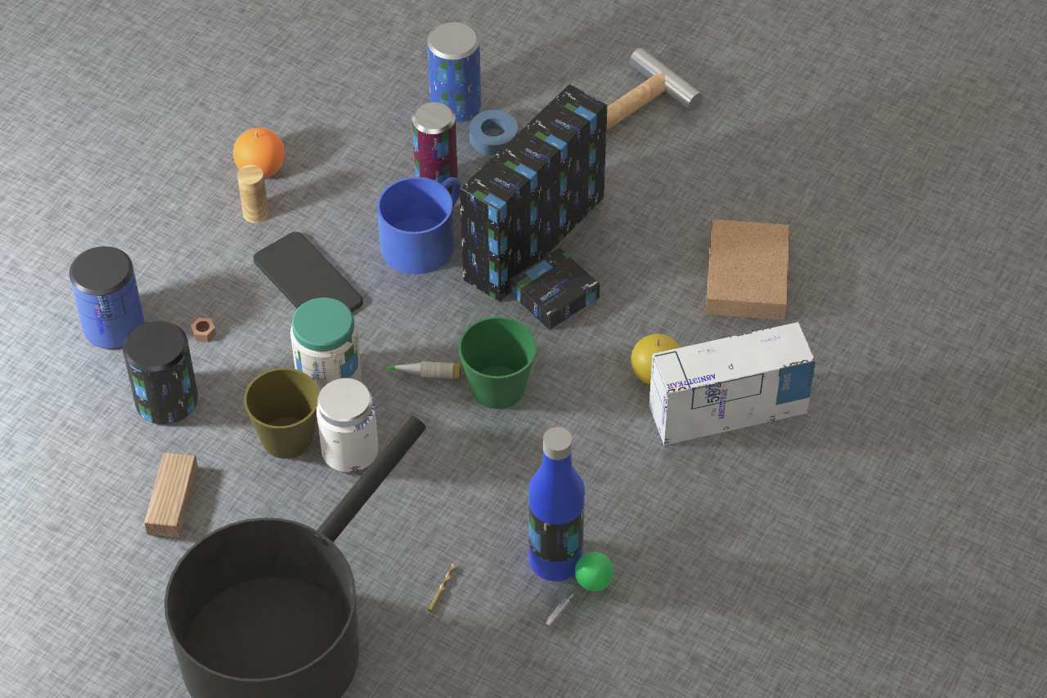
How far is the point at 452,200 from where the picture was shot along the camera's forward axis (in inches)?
113.64

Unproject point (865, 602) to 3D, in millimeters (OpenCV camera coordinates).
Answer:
(377, 280, 2564)

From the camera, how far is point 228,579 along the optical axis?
2.559m

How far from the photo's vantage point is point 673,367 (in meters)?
2.635

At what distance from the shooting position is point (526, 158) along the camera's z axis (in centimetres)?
273.6

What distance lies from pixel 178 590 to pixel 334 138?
744 millimetres

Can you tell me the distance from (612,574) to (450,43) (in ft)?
2.469

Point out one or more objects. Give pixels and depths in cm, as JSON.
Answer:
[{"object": "cup", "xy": [497, 360], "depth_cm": 275.3}, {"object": "cylinder", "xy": [253, 194], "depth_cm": 285.8}]

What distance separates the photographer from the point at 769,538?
261.5cm

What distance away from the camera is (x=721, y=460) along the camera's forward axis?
268.0cm

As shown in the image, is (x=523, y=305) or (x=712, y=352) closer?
(x=712, y=352)

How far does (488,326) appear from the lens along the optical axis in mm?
2715

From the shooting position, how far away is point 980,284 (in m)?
2.839

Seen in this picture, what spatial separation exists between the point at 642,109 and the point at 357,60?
384 mm

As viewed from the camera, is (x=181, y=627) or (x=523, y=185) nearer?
(x=181, y=627)

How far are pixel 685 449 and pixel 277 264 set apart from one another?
55.9cm

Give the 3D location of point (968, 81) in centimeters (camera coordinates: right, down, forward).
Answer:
(58.3, -35.0, 304.7)
